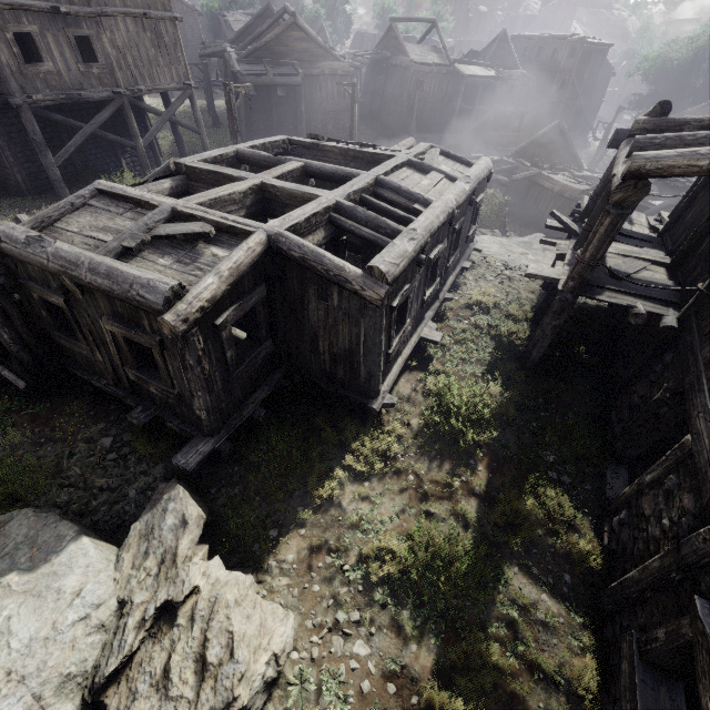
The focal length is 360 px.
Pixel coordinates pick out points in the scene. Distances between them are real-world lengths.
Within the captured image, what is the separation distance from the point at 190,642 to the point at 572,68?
58187 mm

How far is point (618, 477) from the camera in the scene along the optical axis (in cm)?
716

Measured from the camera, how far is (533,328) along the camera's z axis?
1088 centimetres

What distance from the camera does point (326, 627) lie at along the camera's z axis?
5141mm

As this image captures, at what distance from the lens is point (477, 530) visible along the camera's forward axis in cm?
627

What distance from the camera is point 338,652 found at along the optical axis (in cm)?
492

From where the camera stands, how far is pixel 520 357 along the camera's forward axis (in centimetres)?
945

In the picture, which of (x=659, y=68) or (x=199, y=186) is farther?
(x=659, y=68)

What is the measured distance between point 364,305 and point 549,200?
28.1 meters

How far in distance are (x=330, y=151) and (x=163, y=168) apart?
5251 mm

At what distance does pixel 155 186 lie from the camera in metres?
8.95

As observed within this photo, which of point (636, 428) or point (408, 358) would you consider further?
point (408, 358)

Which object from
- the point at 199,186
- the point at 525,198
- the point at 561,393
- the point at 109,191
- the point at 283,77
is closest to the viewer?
the point at 109,191

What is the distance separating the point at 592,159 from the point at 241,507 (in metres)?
51.0

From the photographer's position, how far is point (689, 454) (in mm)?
5160

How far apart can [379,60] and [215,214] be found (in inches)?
1748

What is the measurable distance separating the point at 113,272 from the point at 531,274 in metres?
8.48

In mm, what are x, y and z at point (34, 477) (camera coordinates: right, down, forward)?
(-5769, 2209, 6398)

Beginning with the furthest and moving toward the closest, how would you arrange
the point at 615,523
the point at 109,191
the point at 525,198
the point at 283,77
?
the point at 525,198
the point at 283,77
the point at 109,191
the point at 615,523

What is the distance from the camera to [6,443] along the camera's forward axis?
22.7 feet

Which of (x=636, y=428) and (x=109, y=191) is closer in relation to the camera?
(x=636, y=428)

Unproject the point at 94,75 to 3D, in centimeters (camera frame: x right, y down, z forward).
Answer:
(-1184, -1270, 1616)

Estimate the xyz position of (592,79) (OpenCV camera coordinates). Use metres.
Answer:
(30.31, -35.12, 45.22)
